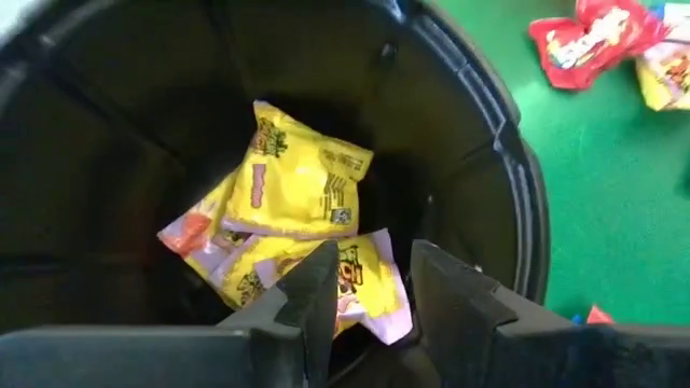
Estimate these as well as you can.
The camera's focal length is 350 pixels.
1. Relative to the fingertips, is the black bucket seen at (135, 77) or the yellow candy packet seen at (303, 168) nearer?
The yellow candy packet
